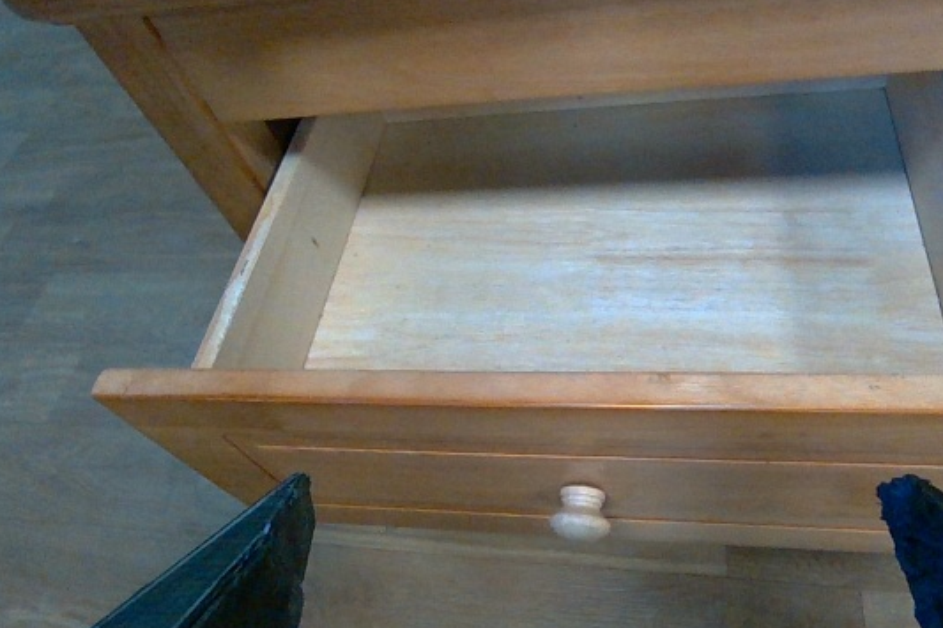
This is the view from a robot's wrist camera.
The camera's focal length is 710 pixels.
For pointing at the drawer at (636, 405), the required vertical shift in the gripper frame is down.
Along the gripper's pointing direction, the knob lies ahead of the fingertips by 13.3 cm.
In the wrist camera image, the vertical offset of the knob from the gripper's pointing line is 13.4 cm down.
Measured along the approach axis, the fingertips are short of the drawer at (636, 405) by 11.2 cm.
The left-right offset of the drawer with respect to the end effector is 2.6 cm right.
